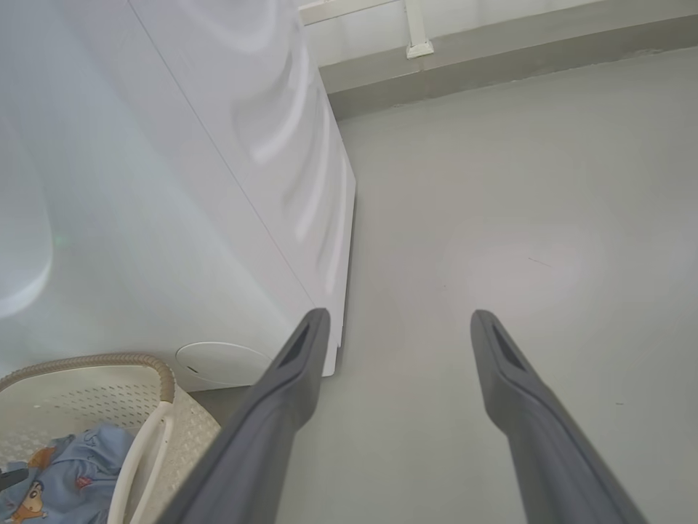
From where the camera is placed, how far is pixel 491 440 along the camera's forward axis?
351 mm

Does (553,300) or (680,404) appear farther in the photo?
(553,300)

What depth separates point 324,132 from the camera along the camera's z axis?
23.73 inches

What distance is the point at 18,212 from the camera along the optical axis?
0.300 meters

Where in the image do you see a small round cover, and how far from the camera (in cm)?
(222,362), 42.4 cm

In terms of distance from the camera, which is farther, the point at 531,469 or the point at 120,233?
the point at 120,233

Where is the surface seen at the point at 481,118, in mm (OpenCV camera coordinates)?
(308, -334, 828)

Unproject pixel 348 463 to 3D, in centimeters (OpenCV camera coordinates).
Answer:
(-0.2, 22.5, 38.4)

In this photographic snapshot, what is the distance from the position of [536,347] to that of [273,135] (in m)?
0.390

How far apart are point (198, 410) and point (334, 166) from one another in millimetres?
425

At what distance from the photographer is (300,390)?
8.3 cm

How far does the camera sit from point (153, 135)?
0.234m

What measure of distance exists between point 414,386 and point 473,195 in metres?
0.383

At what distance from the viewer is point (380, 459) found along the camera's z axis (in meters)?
0.376

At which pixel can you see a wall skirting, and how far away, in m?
(543, 52), 0.857 m

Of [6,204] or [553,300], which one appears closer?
[6,204]

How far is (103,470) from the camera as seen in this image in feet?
1.363

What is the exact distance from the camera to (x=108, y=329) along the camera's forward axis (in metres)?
0.383

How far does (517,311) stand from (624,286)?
0.466 feet
